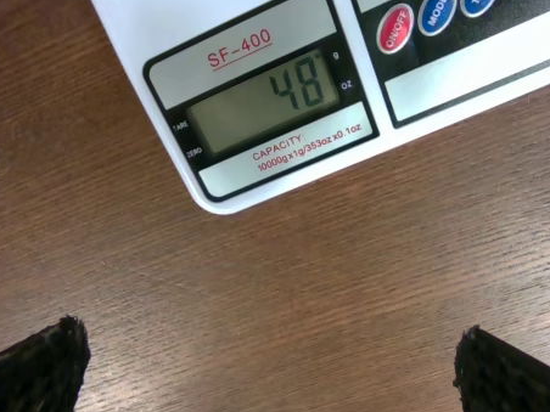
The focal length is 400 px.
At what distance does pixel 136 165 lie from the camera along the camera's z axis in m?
0.17

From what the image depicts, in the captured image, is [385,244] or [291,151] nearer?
[291,151]

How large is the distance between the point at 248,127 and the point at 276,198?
36 millimetres

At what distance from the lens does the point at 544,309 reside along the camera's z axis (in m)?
0.17

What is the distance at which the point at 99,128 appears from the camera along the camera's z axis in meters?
0.17

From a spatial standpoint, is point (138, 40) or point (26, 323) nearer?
point (138, 40)

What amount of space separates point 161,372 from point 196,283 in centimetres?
5.1

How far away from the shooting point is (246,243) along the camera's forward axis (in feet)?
0.56

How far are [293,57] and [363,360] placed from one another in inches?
5.32

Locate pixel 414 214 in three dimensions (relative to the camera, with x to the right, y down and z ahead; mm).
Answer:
(58, 4, 165)

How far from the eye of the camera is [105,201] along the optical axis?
0.17 m

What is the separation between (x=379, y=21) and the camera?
0.13m

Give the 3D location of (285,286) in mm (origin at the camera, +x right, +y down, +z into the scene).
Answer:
(5, 36, 175)

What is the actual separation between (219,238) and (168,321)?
4.8cm

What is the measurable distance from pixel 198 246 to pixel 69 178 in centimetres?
6.3

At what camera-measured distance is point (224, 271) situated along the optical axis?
17.6 cm

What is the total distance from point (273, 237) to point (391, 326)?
0.07m

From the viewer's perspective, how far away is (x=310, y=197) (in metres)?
0.17

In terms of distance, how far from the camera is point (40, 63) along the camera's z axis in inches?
6.31

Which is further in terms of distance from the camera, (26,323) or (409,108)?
(26,323)

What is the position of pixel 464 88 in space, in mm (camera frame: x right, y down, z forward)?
(66, -41, 137)
